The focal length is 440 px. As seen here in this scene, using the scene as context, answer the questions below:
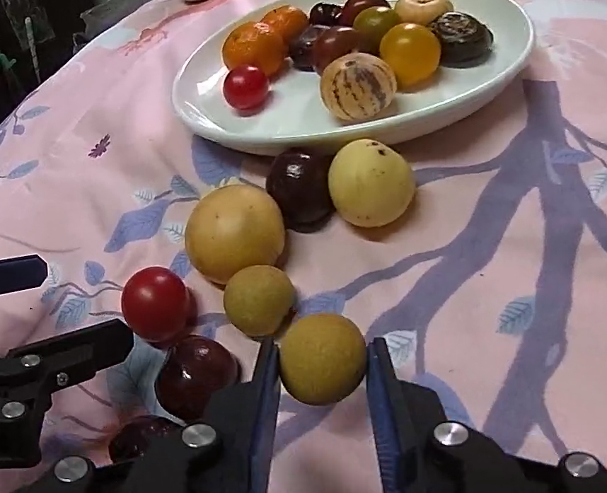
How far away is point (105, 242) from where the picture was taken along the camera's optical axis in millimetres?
245

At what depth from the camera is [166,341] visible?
0.600ft

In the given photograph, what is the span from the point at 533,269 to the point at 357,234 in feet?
0.261

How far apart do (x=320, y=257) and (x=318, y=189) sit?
0.031 metres

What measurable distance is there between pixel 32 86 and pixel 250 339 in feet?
6.458

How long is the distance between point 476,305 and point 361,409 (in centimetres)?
5.9

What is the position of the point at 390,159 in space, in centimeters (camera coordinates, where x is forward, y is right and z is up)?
(17.9, 3.7, 3.7)

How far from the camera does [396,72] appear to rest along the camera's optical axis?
0.242 metres

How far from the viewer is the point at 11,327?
0.736 ft

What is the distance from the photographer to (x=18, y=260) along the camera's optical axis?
20.5 centimetres

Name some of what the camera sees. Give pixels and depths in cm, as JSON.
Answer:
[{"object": "shiny plum", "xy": [196, 375], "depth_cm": 14.9}, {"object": "dark plum", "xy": [298, 189], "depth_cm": 19.6}, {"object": "red tomato", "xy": [153, 303], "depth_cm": 17.5}, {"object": "striped pale melon", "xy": [357, 87], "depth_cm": 22.3}, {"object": "large matte yellow fruit", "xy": [235, 232], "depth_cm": 18.0}, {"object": "oval white glazed plate", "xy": [502, 78], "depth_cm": 19.4}]

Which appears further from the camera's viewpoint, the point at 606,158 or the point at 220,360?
the point at 606,158

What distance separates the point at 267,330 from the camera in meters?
0.168

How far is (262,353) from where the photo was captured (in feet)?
0.373

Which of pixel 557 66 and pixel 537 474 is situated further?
pixel 557 66

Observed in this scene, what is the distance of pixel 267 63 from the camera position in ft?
0.960

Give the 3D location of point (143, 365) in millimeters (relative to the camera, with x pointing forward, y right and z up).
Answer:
(181, -72, -53)

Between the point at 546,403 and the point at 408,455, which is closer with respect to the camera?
the point at 408,455
